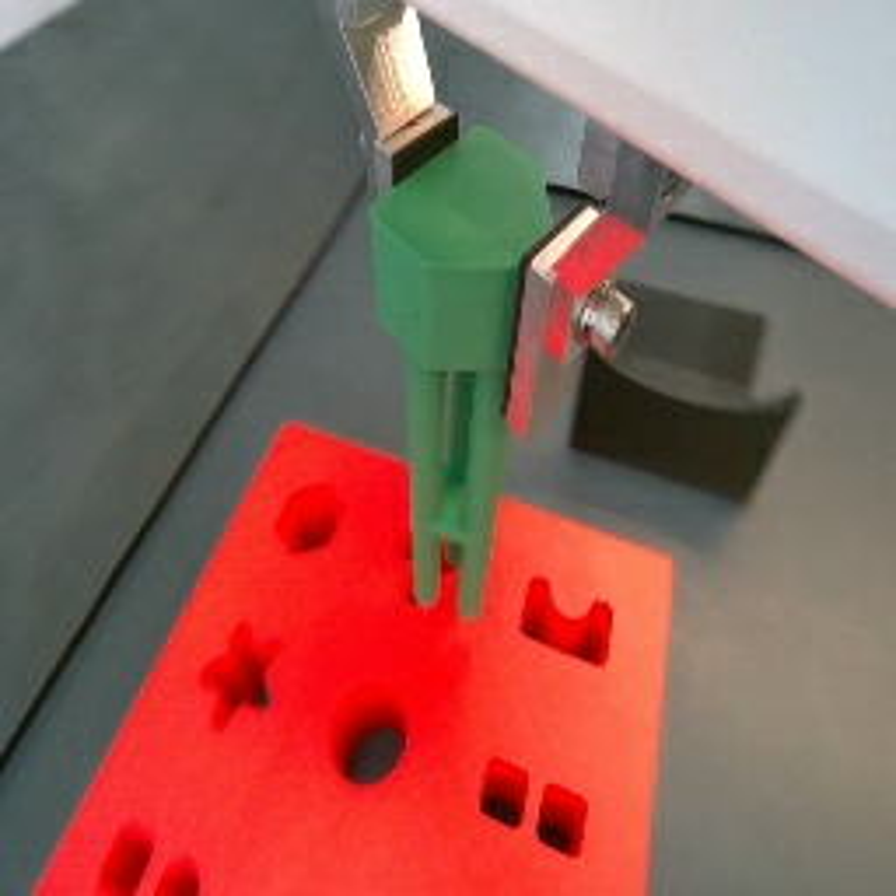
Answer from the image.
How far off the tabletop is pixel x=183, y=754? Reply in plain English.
Relative to the tabletop, the height of pixel x=183, y=754 is 5.0 cm.
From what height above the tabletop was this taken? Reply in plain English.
The camera is 29.6 cm above the tabletop.
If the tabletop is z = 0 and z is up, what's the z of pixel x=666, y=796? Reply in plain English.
Relative to the tabletop, the height of pixel x=666, y=796 is 0.0 cm.
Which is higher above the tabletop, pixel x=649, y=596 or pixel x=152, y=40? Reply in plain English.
Of pixel x=649, y=596 and pixel x=152, y=40, pixel x=152, y=40 is higher.
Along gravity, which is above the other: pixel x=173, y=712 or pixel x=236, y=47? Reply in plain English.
Of pixel x=173, y=712 and pixel x=236, y=47, pixel x=236, y=47 is higher.
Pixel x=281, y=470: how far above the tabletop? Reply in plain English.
Pixel x=281, y=470 is 4.9 cm above the tabletop.
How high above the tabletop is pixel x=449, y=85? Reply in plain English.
Pixel x=449, y=85 is 4.9 cm above the tabletop.
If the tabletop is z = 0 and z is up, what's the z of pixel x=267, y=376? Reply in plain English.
Measured up from the tabletop, pixel x=267, y=376 is at 0.0 cm.
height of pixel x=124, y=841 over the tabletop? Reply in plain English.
Relative to the tabletop, the height of pixel x=124, y=841 is 4.5 cm.
